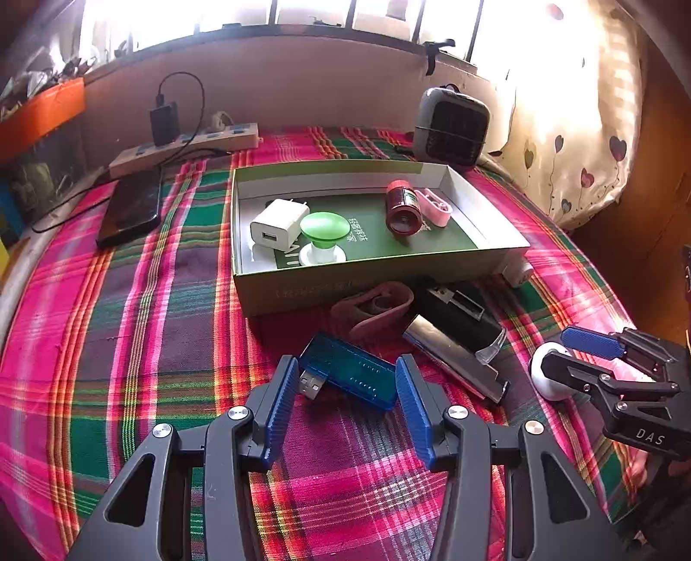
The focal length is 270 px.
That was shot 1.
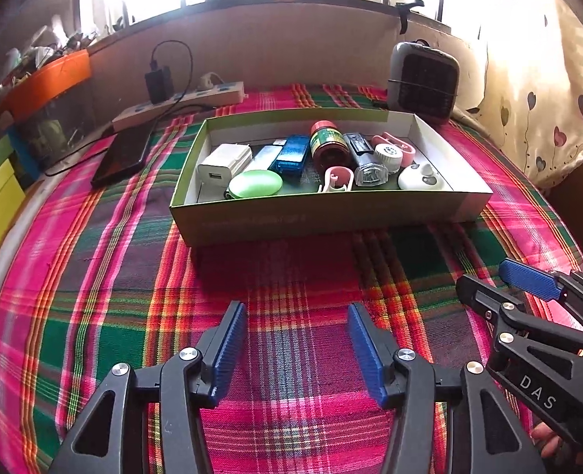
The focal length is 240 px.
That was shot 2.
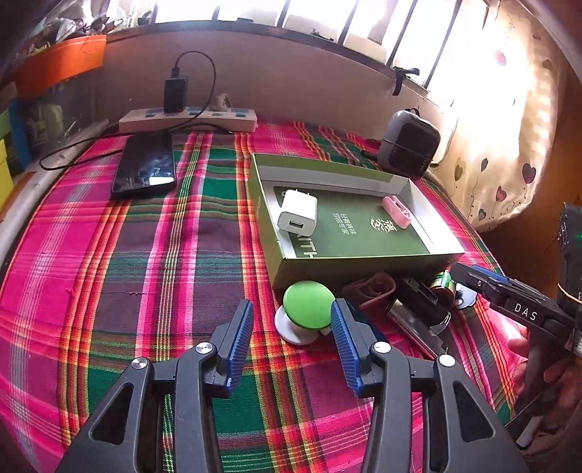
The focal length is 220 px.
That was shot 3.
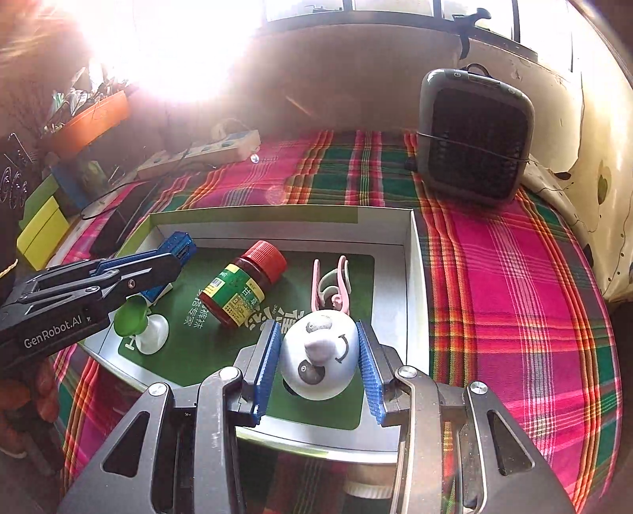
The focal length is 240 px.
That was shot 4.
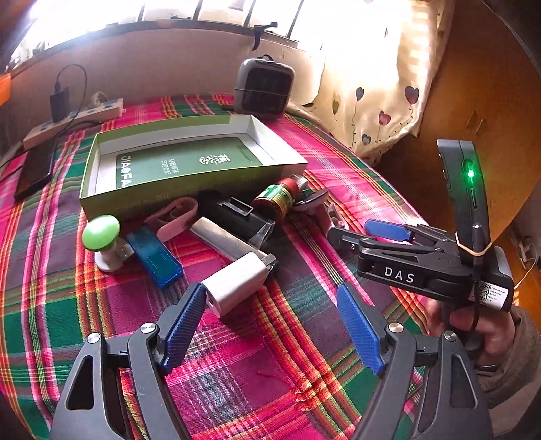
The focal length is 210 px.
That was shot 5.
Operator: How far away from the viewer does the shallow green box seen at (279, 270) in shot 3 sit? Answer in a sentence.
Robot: The distance from the camera to the shallow green box seen at (279, 270) in shot 3 is 144 millimeters.
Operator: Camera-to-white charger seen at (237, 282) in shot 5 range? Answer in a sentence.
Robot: Along the camera's viewing axis, the white charger seen at (237, 282) in shot 5 is 120 millimeters out.
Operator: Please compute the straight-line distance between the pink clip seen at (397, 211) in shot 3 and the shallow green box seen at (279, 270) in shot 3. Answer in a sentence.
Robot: The estimated distance from the shallow green box seen at (279, 270) in shot 3 to the pink clip seen at (397, 211) in shot 3 is 199 millimeters.
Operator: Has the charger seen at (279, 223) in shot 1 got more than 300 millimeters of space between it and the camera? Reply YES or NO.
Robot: NO
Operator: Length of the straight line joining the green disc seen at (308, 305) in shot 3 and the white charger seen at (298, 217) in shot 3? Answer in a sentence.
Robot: Between the green disc seen at (308, 305) in shot 3 and the white charger seen at (298, 217) in shot 3, the distance is 88 millimeters.
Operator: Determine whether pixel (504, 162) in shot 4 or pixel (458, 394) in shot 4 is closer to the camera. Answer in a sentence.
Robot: Measured from the camera, the closer of pixel (504, 162) in shot 4 and pixel (458, 394) in shot 4 is pixel (458, 394) in shot 4.
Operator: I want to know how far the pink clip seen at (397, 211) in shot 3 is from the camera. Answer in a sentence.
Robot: The camera is separated from the pink clip seen at (397, 211) in shot 3 by 265 millimeters.
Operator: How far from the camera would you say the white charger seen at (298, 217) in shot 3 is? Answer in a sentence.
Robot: The white charger seen at (298, 217) in shot 3 is at a depth of 192 millimeters.
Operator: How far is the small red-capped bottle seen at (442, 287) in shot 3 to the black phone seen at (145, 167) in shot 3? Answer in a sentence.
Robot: The small red-capped bottle seen at (442, 287) in shot 3 and the black phone seen at (145, 167) in shot 3 are 339 millimeters apart.
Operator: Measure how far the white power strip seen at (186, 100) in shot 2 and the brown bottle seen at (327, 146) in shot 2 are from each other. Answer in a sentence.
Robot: Measured in 3D, the distance from the white power strip seen at (186, 100) in shot 2 to the brown bottle seen at (327, 146) in shot 2 is 304 millimeters.
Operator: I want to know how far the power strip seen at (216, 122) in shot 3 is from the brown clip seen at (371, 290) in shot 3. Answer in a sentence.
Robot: The segment joining the power strip seen at (216, 122) in shot 3 and the brown clip seen at (371, 290) in shot 3 has a length of 349 millimeters.
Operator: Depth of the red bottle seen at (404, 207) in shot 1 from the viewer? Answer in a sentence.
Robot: The distance from the camera to the red bottle seen at (404, 207) in shot 1 is 202 millimeters.
